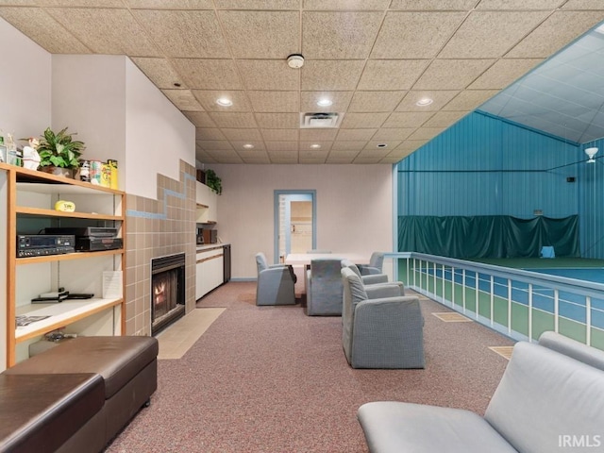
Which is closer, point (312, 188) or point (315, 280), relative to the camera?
point (315, 280)

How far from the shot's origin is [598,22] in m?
2.32

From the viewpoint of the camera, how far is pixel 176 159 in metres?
3.87

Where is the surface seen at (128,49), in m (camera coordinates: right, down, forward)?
(-1.56, -1.59, 2.67)

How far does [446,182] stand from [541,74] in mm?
4653

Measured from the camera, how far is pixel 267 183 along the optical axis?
23.5 feet

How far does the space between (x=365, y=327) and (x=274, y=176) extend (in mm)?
5240

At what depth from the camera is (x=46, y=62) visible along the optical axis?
8.91 feet

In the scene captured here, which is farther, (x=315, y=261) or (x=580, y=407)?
(x=315, y=261)

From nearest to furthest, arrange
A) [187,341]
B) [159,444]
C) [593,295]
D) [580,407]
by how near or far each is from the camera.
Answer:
1. [580,407]
2. [159,444]
3. [593,295]
4. [187,341]

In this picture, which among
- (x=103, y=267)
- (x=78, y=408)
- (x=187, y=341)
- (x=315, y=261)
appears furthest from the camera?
(x=315, y=261)

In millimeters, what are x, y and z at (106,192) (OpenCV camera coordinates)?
(-1661, -292, 2516)

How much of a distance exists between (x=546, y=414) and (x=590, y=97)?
463 inches

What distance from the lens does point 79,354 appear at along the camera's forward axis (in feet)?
5.65

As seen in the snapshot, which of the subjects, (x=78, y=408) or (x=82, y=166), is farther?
(x=82, y=166)

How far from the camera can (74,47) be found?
2.66 m

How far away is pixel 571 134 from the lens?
1153cm

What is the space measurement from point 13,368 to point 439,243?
12.7 metres

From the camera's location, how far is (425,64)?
289 cm

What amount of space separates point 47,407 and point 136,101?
8.92 ft

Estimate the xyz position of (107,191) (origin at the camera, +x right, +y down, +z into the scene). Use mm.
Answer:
(-1632, -296, 2484)

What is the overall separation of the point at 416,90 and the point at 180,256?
3571 millimetres

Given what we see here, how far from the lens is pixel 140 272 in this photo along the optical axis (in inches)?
116
